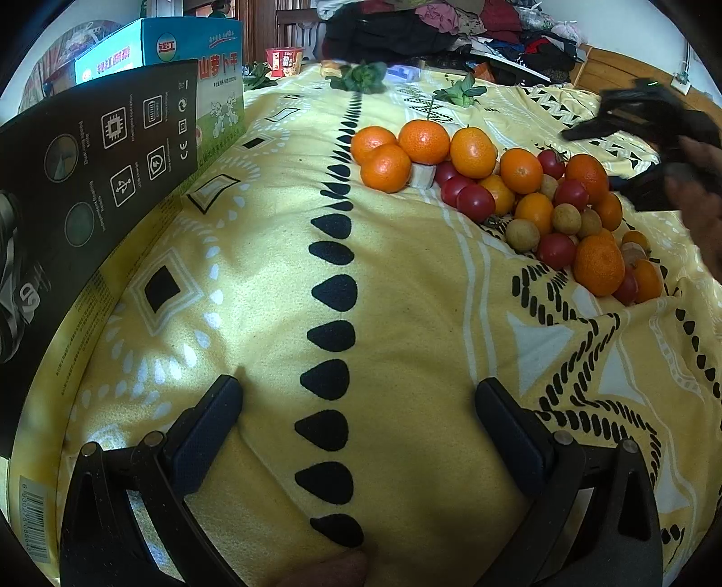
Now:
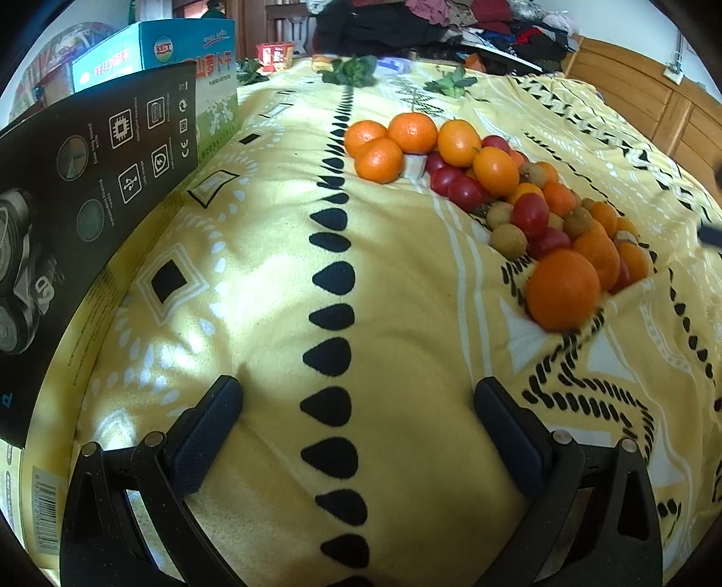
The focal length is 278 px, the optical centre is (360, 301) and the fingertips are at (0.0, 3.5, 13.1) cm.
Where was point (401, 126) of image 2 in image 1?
[411, 133]
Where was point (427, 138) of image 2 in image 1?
[438, 146]
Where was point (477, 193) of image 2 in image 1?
[488, 204]
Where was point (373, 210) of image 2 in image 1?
[378, 220]
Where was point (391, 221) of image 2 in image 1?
[397, 232]
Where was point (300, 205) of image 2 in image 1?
[301, 213]
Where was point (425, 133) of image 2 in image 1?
[436, 141]
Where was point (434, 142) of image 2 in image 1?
[446, 151]
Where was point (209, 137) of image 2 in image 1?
[212, 139]
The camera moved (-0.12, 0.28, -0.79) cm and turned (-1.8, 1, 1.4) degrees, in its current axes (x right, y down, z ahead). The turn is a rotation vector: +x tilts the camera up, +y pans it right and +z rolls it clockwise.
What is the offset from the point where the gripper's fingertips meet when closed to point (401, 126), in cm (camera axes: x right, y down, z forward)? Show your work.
Same point in image 1: (411, 133)
Lens distortion: too large to triangulate
Depth by eye ≈ 18.7 cm
Right of the camera ≈ 3.3 cm
Down from the camera ≈ -13.8 cm
Offset = (right, down, depth) - fingertips = (3.3, -13.8, 18.7) - (0.0, 3.5, 13.1) = (3.3, -17.3, 5.6) cm
Between the fingers? no
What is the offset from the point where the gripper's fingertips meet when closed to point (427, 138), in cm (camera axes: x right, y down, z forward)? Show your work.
Same point in image 1: (438, 146)
Lens distortion: too large to triangulate
Depth by eye ≈ 18.7 cm
Right of the camera ≈ 5.2 cm
Down from the camera ≈ -12.8 cm
Offset = (right, down, depth) - fingertips = (5.2, -12.8, 18.7) - (0.0, 3.5, 13.1) = (5.2, -16.3, 5.6) cm
Between the fingers? no
